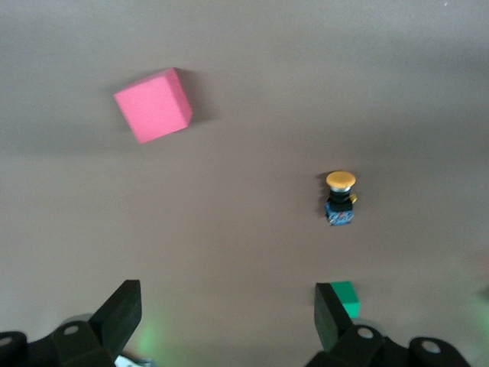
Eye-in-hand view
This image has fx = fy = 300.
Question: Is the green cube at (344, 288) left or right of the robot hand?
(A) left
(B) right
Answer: B

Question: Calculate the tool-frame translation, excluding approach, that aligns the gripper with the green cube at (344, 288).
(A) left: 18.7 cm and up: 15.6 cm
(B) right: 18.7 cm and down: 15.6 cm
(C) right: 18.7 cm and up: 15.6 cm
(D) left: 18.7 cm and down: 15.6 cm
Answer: B

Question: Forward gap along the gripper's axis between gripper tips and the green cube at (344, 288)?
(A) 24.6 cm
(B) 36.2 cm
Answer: B

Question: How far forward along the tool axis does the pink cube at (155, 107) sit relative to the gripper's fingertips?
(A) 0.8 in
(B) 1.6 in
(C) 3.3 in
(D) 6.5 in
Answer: D

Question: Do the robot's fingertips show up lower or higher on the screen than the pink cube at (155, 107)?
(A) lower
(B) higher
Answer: A

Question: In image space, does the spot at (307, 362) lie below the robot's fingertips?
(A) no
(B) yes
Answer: B

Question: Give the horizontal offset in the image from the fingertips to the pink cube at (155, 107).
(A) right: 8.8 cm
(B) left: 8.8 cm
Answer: B

